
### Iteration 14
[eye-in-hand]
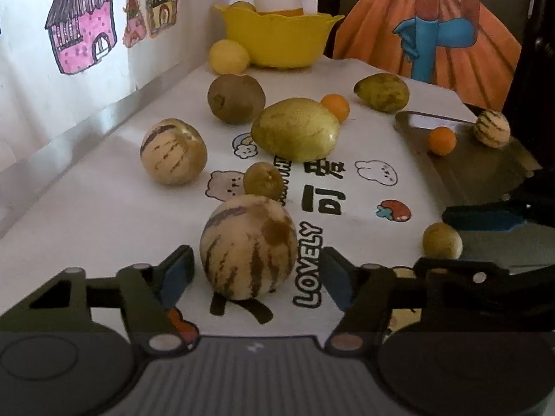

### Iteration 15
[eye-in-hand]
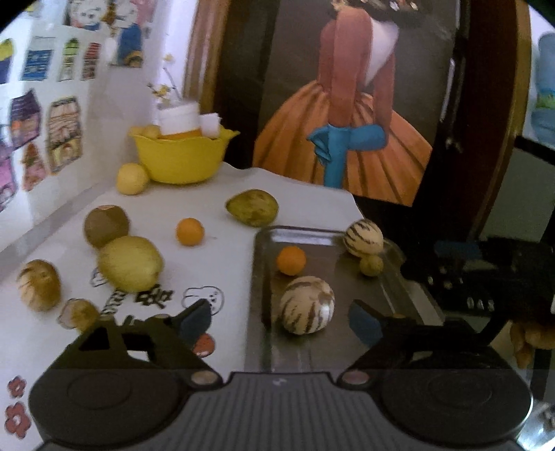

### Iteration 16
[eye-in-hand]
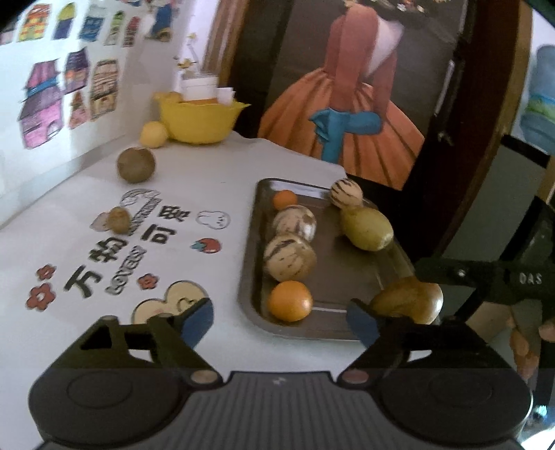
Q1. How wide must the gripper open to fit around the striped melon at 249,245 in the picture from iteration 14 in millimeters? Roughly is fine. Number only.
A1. 46

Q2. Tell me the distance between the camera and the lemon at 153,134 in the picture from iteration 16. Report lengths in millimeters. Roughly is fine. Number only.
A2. 432

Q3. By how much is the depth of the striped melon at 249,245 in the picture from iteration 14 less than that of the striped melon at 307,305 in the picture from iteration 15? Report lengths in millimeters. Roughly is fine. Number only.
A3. 70

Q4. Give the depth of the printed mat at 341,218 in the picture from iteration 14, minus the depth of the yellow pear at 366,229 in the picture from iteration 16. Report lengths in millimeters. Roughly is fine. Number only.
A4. -89

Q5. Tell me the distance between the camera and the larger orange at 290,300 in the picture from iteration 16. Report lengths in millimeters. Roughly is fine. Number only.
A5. 196

